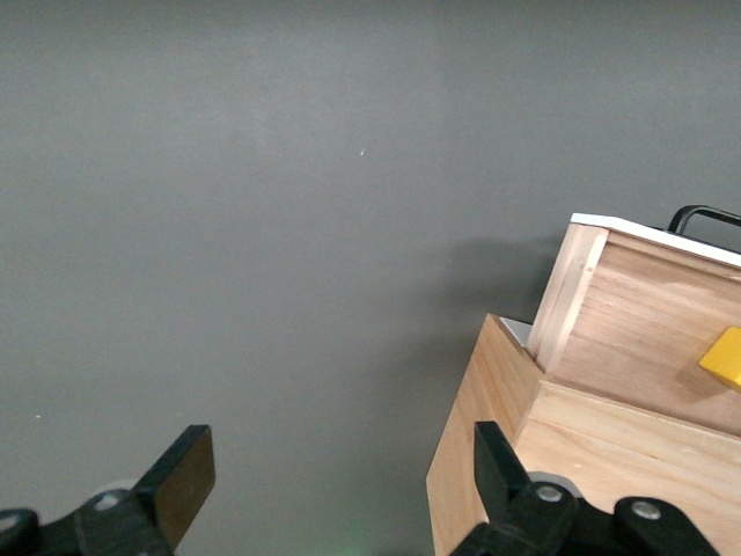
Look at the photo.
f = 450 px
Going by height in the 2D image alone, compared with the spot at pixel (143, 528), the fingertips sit higher.
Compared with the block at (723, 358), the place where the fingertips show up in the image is lower.
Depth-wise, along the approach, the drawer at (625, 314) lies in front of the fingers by 275 millimetres.
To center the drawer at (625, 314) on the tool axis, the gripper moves 256 millimetres to the right and 7 millimetres up.
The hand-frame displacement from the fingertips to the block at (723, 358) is 338 millimetres to the right, 31 millimetres down and 253 millimetres forward.
